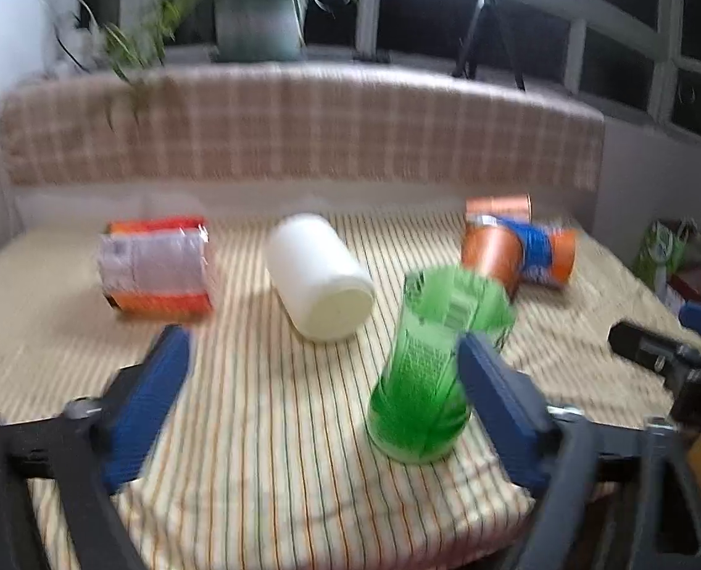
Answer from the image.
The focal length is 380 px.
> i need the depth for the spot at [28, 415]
7.8 inches
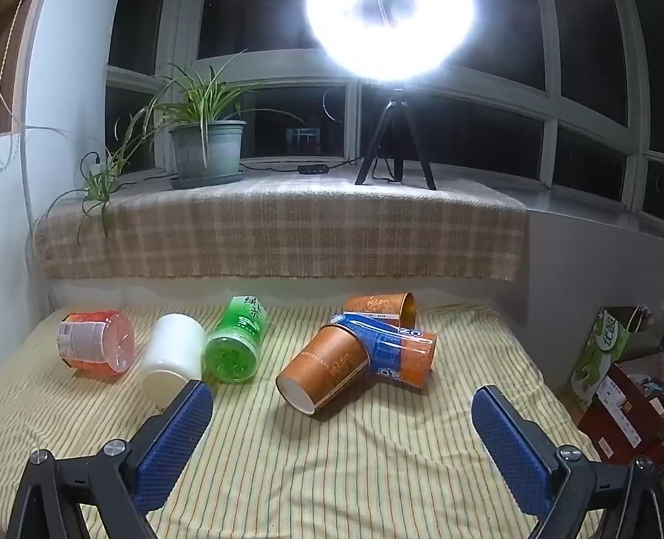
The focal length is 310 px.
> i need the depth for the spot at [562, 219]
17.8 inches
